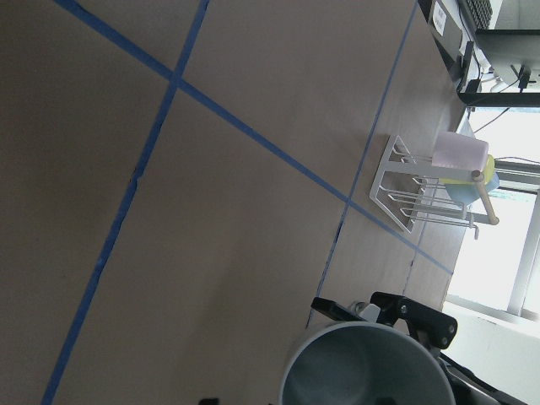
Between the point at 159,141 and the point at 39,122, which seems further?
the point at 159,141

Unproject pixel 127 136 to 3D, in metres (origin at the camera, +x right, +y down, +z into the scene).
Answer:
(-0.129, -0.062, 0.355)

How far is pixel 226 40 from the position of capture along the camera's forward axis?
41.7cm

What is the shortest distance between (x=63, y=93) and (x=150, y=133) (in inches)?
3.27

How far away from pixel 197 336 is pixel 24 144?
285mm

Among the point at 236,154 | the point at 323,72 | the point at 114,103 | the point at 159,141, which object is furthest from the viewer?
the point at 323,72

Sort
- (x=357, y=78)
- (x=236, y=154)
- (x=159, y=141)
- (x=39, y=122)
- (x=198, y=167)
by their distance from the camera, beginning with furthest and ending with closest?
(x=357, y=78) → (x=236, y=154) → (x=198, y=167) → (x=159, y=141) → (x=39, y=122)

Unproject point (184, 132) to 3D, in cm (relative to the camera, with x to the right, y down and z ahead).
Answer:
(-8.8, -7.4, 40.0)

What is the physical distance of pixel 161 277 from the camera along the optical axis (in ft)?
1.355

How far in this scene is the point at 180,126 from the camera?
394mm

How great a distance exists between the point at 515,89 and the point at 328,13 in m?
0.927

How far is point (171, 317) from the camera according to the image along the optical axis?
43.4cm

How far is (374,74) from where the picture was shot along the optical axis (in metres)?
0.663

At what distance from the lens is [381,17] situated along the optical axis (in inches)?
25.36

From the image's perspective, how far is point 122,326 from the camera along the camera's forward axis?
38.9cm

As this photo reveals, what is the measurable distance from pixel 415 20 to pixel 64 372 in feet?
2.557

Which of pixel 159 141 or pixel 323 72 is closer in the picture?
pixel 159 141

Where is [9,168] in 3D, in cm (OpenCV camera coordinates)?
(-19.3, -2.7, 29.0)

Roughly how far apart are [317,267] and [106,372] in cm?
35.9

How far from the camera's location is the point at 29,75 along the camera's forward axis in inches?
11.32

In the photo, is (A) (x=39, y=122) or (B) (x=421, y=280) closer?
(A) (x=39, y=122)

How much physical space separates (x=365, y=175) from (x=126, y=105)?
471 millimetres

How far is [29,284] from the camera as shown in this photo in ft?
1.036
